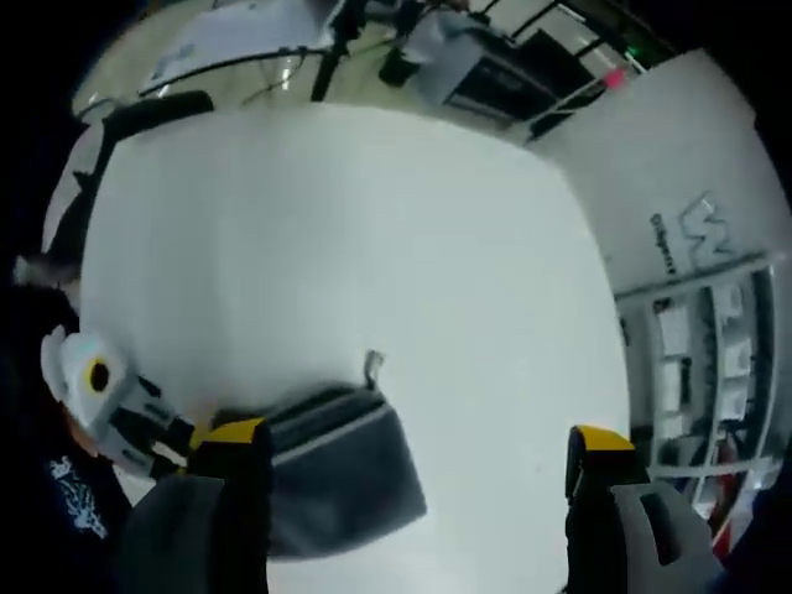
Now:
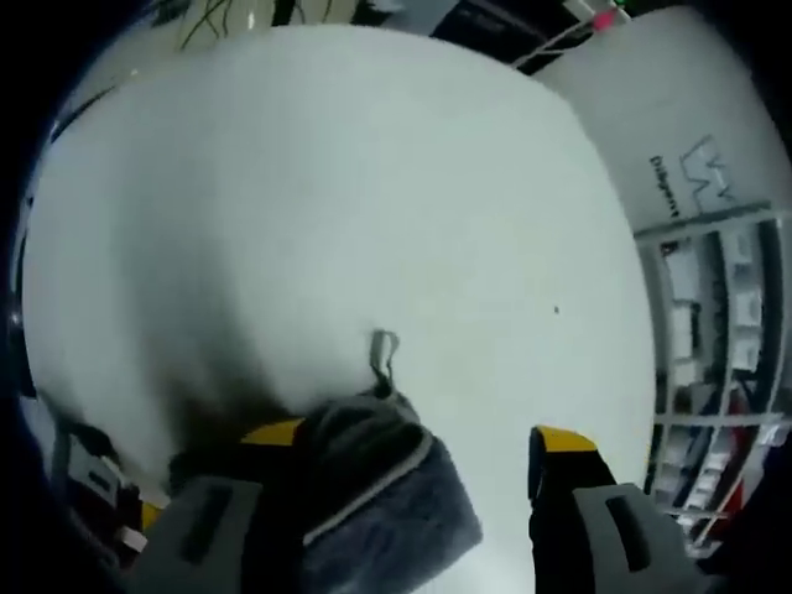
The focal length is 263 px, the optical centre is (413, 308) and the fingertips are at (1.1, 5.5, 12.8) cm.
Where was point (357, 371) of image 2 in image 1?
[350, 375]
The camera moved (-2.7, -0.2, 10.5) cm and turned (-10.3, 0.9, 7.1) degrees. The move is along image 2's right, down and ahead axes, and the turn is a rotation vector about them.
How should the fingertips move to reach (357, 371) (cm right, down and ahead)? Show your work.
Match in image 1: (350, 375)
Lens distortion: too large to triangulate
Depth by eye ≈ 17.3 cm
Right of the camera ≈ -3.9 cm
Down from the camera ≈ 4.3 cm
Offset = (right, down, depth) - fingertips = (-3.9, 4.3, 17.3) - (1.1, 5.5, 12.8) = (-5.0, -1.2, 4.5) cm
Would the fingertips close on that exact spot? no
